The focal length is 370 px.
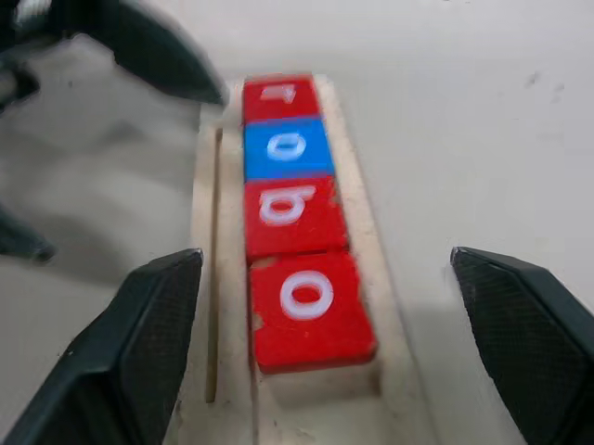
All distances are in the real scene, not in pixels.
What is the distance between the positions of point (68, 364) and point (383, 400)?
0.226 feet

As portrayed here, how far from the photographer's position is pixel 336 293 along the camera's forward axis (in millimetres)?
97

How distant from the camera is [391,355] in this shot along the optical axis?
0.094 m

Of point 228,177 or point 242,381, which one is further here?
point 228,177

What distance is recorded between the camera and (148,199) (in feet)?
0.456

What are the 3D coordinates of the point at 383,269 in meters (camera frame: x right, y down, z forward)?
(0.027, 0.014, 0.109)

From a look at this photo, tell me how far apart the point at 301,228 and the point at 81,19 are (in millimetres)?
112

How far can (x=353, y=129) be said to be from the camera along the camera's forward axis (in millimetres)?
150

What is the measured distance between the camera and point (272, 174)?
128mm

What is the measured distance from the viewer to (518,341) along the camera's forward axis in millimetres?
73

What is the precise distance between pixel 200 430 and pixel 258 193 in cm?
7.0

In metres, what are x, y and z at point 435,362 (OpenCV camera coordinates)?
(0.037, 0.036, 0.094)

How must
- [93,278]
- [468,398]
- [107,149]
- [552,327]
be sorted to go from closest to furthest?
1. [552,327]
2. [468,398]
3. [93,278]
4. [107,149]

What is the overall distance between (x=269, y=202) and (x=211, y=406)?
6.1 cm

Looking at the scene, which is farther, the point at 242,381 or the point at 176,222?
the point at 176,222

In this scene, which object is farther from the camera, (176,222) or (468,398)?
(176,222)

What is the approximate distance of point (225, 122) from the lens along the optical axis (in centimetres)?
15.7

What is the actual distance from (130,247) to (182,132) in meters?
0.061

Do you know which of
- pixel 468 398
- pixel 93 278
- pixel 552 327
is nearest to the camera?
pixel 552 327

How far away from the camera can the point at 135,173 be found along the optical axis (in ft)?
0.485

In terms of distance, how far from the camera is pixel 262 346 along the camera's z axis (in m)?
0.090

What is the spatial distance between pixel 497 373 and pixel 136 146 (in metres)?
0.152

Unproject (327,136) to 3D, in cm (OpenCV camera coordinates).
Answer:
(1.3, -3.3, 13.9)
